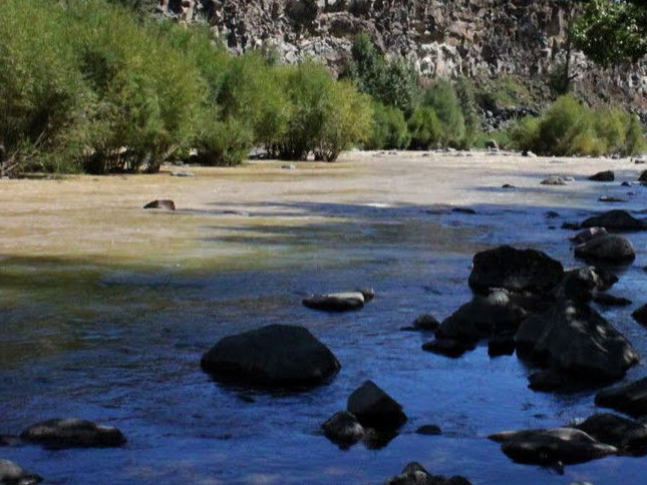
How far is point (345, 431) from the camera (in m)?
8.07
